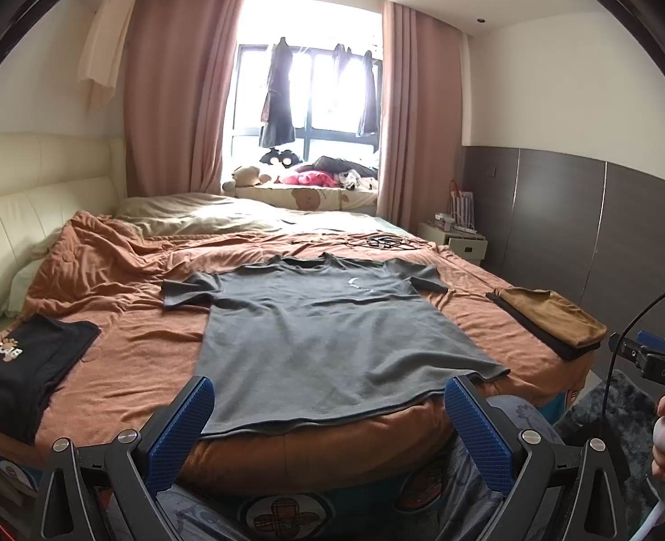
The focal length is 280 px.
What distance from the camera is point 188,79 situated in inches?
52.98

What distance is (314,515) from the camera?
330mm

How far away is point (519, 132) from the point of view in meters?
1.452

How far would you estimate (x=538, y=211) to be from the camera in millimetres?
1397

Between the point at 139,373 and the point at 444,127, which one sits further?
the point at 444,127

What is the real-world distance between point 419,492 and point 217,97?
6.942 feet

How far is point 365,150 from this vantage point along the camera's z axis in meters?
2.387

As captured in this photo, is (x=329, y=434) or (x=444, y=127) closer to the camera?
(x=329, y=434)

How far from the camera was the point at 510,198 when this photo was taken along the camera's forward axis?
1.608m

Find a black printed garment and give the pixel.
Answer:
[27,366]

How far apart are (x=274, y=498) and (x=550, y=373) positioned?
0.577 metres

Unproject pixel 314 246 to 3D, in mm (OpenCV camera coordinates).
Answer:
(-71, -93, 1079)

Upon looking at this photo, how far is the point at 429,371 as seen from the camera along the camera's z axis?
0.420 meters

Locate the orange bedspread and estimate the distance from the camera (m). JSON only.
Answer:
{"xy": [144, 343], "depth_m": 0.443}

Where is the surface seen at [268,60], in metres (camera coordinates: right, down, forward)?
(-0.519, -1.775, 1.795)

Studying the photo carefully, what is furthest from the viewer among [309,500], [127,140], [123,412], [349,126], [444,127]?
[349,126]

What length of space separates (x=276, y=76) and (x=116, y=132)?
126.4 centimetres

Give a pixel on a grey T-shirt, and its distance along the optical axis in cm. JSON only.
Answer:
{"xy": [325, 334], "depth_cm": 52.4}

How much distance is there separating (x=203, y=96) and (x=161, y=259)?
4.225 ft

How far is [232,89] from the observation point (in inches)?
66.71
